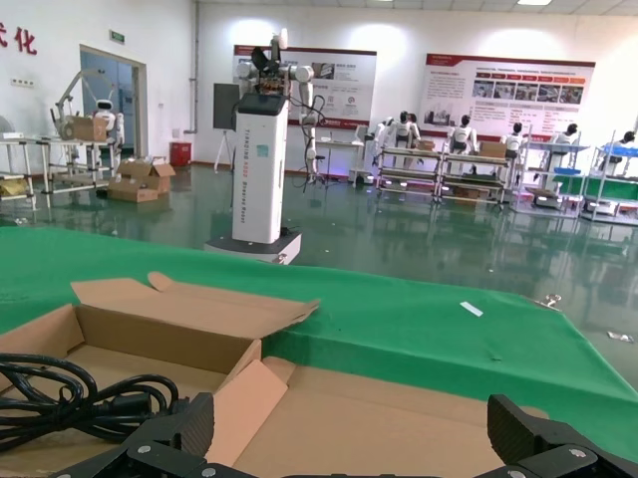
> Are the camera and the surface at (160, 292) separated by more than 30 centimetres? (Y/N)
Y
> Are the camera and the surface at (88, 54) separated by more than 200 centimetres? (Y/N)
Y
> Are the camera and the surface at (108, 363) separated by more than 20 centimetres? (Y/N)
Y
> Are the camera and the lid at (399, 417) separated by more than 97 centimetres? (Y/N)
N
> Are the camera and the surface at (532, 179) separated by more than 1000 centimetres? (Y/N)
N
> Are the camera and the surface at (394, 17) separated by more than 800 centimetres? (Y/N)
N
